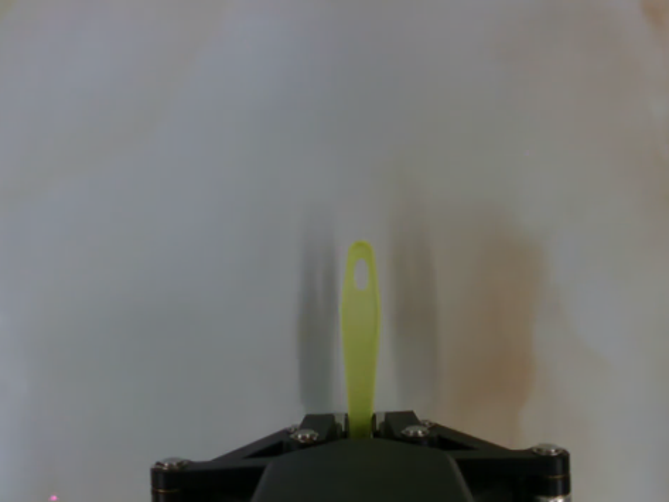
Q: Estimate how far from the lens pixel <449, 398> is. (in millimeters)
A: 289 mm
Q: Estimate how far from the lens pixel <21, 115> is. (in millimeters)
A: 306 mm
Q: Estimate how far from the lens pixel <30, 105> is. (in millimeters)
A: 307 mm
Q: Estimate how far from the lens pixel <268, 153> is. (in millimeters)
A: 302 mm
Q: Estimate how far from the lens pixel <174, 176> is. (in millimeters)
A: 302 mm
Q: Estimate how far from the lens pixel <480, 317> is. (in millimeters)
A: 292 mm
